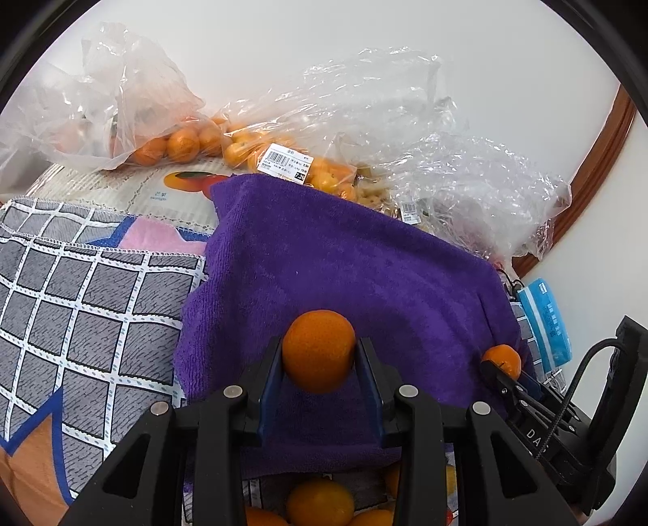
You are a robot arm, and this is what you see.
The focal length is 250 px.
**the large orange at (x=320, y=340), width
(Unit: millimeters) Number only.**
31

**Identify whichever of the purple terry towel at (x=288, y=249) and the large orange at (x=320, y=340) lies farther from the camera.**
purple terry towel

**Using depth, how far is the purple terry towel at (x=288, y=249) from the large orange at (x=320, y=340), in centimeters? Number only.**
10.7

